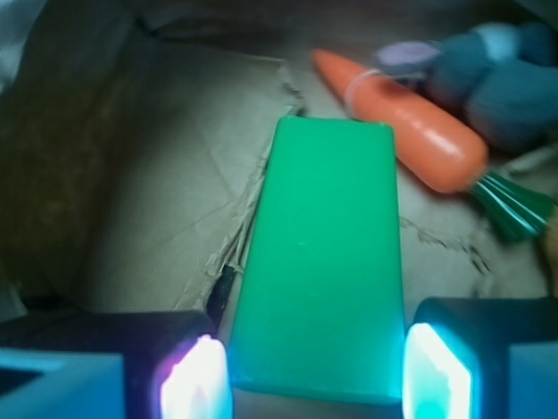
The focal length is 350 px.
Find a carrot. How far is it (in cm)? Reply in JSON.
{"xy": [438, 148], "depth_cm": 13.8}
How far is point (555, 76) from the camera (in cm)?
11.1
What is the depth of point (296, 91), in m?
0.168
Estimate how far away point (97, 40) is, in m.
0.154
